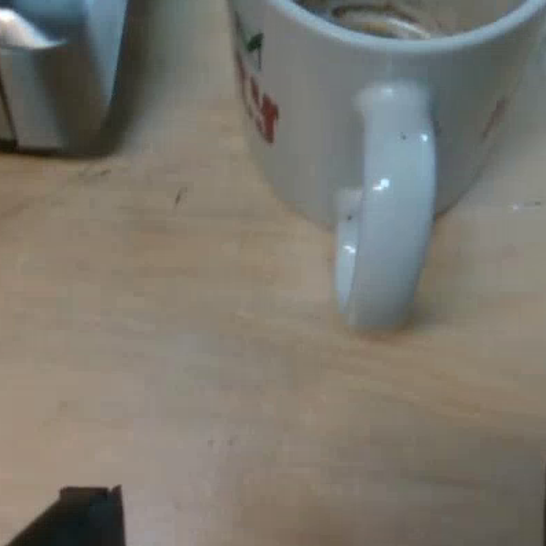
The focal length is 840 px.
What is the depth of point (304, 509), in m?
0.25
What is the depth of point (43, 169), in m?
0.28
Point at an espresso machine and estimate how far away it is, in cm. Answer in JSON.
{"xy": [18, 72], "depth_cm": 23.3}
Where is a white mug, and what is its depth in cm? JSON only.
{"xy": [370, 129], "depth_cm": 19.1}
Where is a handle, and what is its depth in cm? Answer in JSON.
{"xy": [385, 219], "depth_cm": 19.0}
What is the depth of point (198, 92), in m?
0.29
